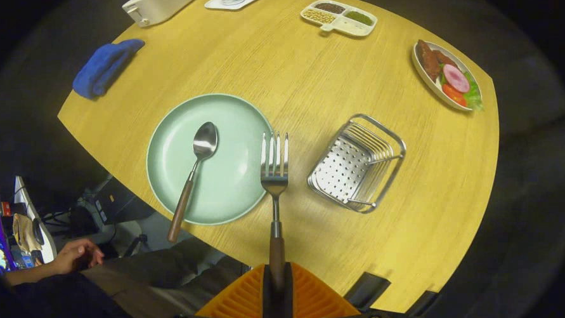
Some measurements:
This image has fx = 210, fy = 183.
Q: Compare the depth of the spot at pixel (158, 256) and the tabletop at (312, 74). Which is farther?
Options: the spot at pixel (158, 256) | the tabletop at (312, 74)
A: the spot at pixel (158, 256)
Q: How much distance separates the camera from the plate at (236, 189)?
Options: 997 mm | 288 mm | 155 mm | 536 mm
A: 288 mm
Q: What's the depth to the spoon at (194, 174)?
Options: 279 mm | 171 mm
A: 279 mm
